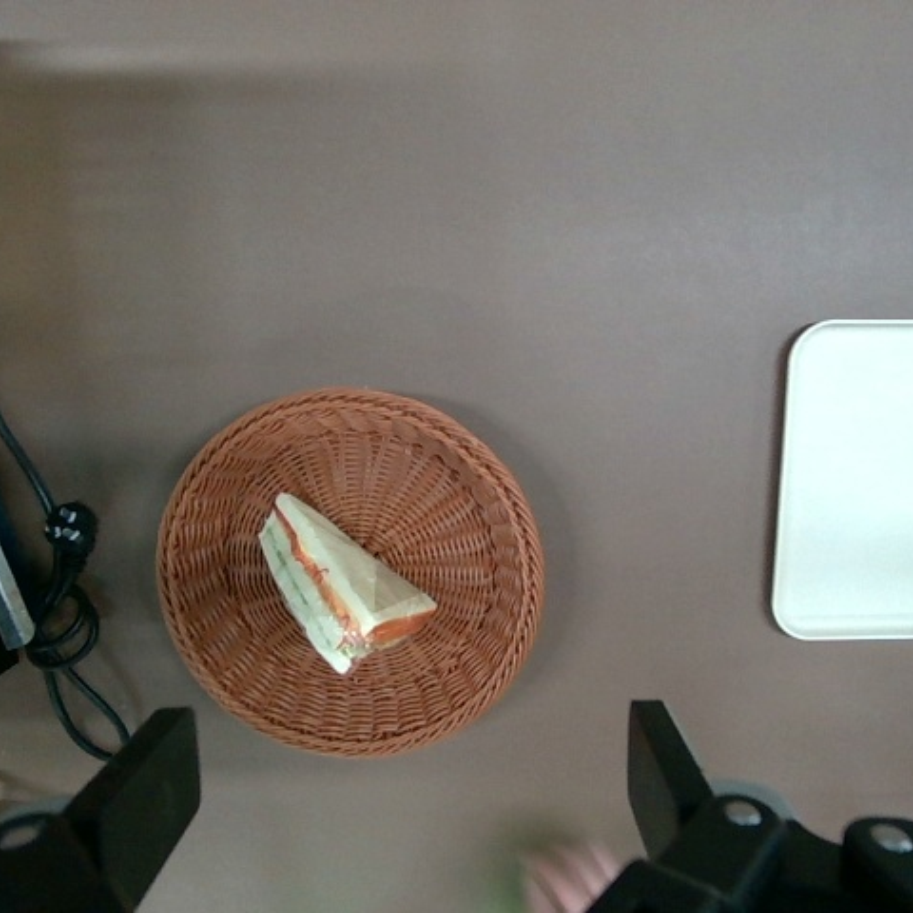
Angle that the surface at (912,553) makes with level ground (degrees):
0°
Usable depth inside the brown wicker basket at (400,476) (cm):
4.9 cm
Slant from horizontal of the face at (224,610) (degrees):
53°
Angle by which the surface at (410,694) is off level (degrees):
42°
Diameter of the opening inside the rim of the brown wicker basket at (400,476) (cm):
27.4 cm
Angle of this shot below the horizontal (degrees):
80°
